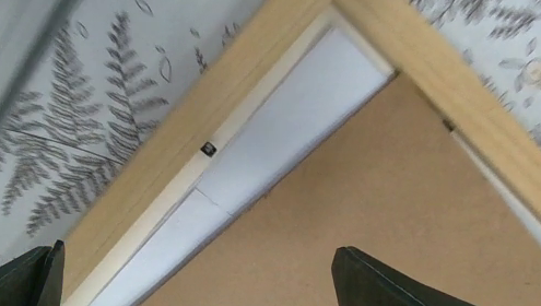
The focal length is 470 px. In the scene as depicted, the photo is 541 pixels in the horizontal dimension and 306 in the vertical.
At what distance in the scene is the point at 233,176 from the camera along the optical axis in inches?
7.11

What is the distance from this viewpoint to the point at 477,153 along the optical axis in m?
0.20

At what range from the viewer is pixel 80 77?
0.16 metres

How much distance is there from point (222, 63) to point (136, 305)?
0.344ft

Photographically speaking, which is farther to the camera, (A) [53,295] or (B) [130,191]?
(B) [130,191]

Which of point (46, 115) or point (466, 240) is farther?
point (466, 240)

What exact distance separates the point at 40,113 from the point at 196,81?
0.06 meters

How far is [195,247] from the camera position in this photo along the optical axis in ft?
0.61

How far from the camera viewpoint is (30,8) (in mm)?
152

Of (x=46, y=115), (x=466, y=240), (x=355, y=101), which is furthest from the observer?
(x=466, y=240)

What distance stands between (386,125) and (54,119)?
123 mm

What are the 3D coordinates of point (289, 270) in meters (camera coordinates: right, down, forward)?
(0.007, 0.049, 0.197)

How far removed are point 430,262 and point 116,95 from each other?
0.15m

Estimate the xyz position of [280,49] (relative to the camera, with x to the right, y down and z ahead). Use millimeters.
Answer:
(3, -36, 170)

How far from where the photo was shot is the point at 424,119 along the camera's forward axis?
0.19 m

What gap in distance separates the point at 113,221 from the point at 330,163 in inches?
3.43

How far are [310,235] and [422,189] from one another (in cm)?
4.8

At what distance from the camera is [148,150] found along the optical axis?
16.9 centimetres

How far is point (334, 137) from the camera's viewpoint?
0.18 m

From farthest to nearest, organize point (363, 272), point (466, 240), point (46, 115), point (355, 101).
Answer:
point (466, 240) > point (355, 101) > point (46, 115) > point (363, 272)

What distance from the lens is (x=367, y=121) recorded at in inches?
7.29

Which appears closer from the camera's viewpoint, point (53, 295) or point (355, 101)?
point (53, 295)

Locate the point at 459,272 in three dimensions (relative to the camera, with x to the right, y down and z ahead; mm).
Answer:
(81, 53, 213)
